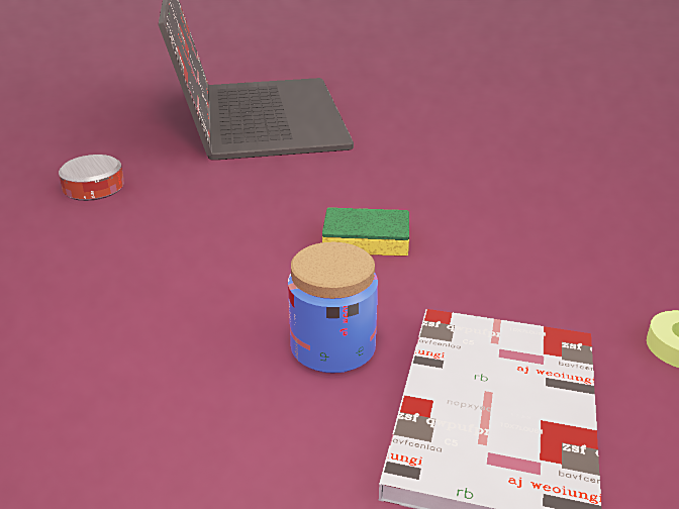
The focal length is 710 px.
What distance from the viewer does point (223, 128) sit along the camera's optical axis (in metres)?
1.155

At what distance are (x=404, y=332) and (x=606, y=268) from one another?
26.6 centimetres

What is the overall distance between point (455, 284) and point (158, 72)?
36.52 inches

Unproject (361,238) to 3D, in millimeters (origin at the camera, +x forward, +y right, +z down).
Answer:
(836, 25, -18)

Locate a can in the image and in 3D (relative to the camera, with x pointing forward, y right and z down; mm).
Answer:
(91, 177), at (950, -334, -104)

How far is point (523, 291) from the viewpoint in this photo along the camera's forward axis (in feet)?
2.567

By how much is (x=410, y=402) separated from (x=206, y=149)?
0.599 metres

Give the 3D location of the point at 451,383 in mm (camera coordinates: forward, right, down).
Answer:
(628, 97, 112)

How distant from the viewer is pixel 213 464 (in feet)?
1.877

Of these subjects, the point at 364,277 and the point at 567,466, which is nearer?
the point at 567,466

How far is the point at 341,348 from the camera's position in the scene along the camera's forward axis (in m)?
0.645

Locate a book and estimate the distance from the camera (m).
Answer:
(495, 419), 0.591 m

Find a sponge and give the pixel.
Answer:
[369, 229]

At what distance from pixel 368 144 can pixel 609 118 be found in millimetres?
421

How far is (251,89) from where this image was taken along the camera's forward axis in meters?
1.322

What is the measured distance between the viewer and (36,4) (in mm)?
2013

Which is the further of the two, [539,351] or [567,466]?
[539,351]

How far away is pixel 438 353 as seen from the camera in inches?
26.07

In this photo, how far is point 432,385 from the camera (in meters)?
0.626

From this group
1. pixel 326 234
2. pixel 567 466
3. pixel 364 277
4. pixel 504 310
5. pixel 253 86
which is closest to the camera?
pixel 567 466
